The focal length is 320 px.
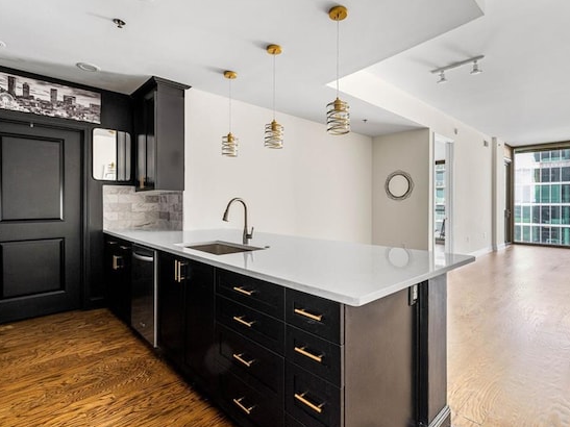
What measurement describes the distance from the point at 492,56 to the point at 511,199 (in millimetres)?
6959

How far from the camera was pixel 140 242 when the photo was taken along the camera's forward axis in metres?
2.66

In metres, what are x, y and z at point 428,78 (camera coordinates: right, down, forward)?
(1.92, -1.80, 4.18)

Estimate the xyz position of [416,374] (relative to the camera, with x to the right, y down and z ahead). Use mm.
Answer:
(631, 772, 1514)

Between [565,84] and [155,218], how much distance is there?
5883mm

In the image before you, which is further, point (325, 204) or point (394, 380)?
point (325, 204)

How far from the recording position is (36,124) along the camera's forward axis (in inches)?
130

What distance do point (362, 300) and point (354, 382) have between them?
1.17 feet

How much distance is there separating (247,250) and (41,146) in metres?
2.62

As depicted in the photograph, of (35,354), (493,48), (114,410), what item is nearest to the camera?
(114,410)

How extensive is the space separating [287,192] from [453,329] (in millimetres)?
2717

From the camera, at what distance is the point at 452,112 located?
5.72 metres

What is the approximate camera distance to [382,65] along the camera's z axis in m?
3.82

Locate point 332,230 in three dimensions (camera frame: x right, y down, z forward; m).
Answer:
(0.83, 0.29, 5.44)

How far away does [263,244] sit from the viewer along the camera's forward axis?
8.20 feet

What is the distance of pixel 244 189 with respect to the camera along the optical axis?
4157mm

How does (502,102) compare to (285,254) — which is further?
(502,102)

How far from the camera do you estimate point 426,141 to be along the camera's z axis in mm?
5381

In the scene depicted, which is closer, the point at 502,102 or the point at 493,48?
the point at 493,48

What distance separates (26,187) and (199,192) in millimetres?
1672

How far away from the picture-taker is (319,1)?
2031mm

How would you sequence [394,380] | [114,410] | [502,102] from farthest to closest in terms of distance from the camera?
1. [502,102]
2. [114,410]
3. [394,380]

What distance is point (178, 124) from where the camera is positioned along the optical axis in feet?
11.5
